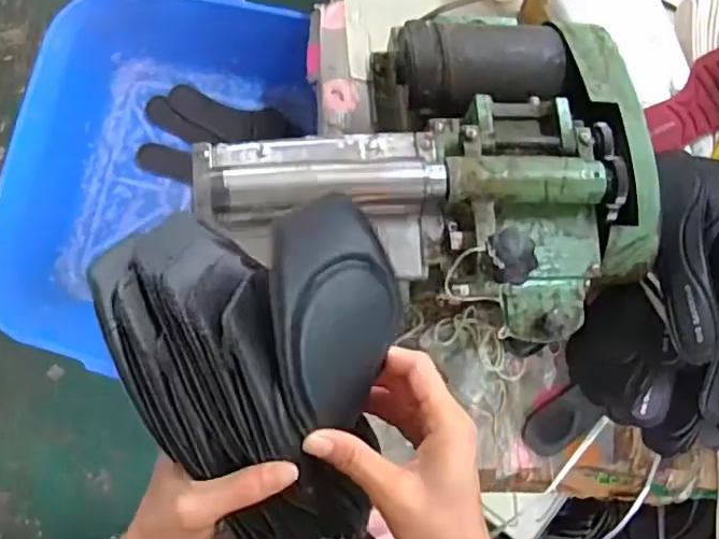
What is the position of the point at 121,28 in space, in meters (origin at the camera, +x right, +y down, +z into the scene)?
(-0.364, -0.400, 0.979)

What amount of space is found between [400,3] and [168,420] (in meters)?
0.656

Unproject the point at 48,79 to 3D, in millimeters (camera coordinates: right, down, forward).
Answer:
(-463, -308, 920)

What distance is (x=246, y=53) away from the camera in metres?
1.030

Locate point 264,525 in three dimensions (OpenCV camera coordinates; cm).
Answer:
(-5.2, 14.9, 36.4)

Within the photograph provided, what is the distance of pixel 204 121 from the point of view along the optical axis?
107.5 centimetres

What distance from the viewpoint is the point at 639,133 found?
1.797ft

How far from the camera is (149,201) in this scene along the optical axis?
1.051m

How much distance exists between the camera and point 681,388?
1.959 feet

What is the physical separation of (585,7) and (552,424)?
1.534ft

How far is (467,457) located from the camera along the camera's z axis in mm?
339

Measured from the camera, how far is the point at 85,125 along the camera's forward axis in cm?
101.7

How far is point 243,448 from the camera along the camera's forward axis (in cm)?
31.6

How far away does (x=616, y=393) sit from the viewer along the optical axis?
621 mm
